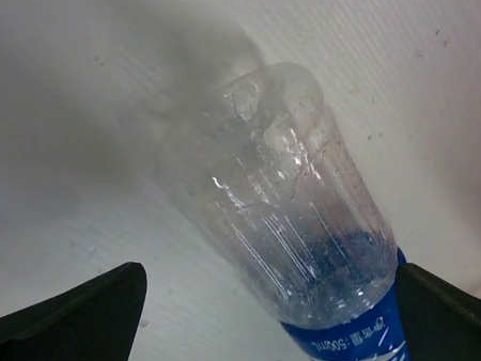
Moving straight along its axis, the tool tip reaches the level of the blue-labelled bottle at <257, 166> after 5.9 cm.
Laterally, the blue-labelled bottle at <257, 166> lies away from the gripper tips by 0.7 cm to the left.
